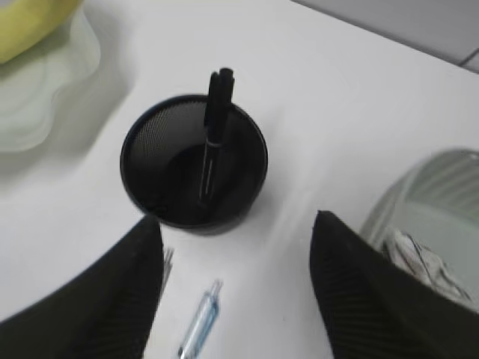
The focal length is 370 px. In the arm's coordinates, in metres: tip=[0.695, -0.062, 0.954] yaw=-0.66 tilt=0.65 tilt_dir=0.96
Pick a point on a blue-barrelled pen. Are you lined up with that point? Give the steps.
Blue-barrelled pen: at (200, 318)
Spot straight below the gripper: (242, 246)
Offset right in the picture ≈ -0.032 m
Offset up in the picture ≈ -0.052 m
Picture right, in the arm's axes = (cos(yaw), sin(yaw)) = (cos(-0.66), sin(-0.66)) = (0.790, -0.613)
Picture up, in the arm's axes = (-sin(yaw), cos(yaw)) = (0.613, 0.790)
Move = offset right × picture right + offset up × picture up = -0.032 × (0.790, -0.613) + (-0.052) × (0.613, 0.790) = (-0.057, -0.021) m
Goal = tip + move = (0.695, -0.062) + (-0.057, -0.021) = (0.638, -0.083) m
Distance to move = √((-0.057)² + (-0.021)²) = 0.061 m
Lined up (within 0.02 m)? 0.061 ≥ 0.02, so no
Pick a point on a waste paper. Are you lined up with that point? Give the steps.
Waste paper: at (419, 257)
Spot straight below the gripper: (242, 246)
Offset right in the picture ≈ 0.126 m
Offset up in the picture ≈ -0.010 m
Picture right, in the arm's axes = (cos(yaw), sin(yaw)) = (cos(-0.66), sin(-0.66)) = (0.790, -0.613)
Picture up, in the arm's axes = (-sin(yaw), cos(yaw)) = (0.613, 0.790)
Move = offset right × picture right + offset up × picture up = 0.126 × (0.790, -0.613) + (-0.010) × (0.613, 0.790) = (0.093, -0.085) m
Goal = tip + move = (0.695, -0.062) + (0.093, -0.085) = (0.788, -0.147) m
Distance to move = √(0.093² + (-0.085)²) = 0.126 m
Lined up (within 0.02 m)? 0.126 ≥ 0.02, so no
